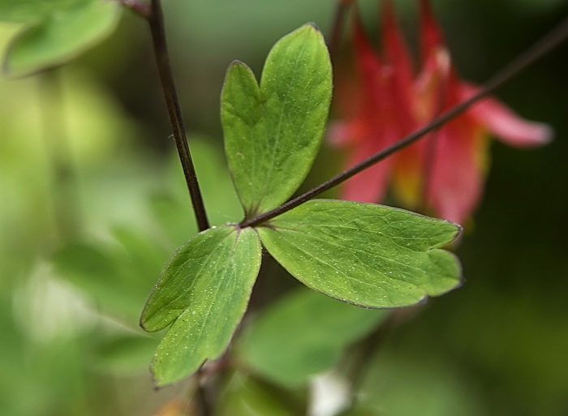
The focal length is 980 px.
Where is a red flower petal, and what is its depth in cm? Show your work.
Location: (506, 122)
Endpoints: (460, 94), (545, 143)
Apparent span = √((545 - 460)² + (143 - 94)²) = 98 px
Actual span ≈ 1.6 cm
Depth = focal length · actual span / apparent span = 980 · 1.6 / 98 = 16.0 cm
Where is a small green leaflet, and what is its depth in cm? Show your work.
Location: (365, 251)
Endpoints: (260, 233), (459, 268)
Apparent span = √((459 - 260)² + (268 - 233)²) = 202 px
Actual span ≈ 2.3 cm
Depth = focal length · actual span / apparent span = 980 · 2.3 / 202 = 11.2 cm
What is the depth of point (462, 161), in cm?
15.8
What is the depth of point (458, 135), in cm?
15.9
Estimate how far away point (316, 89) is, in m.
0.12
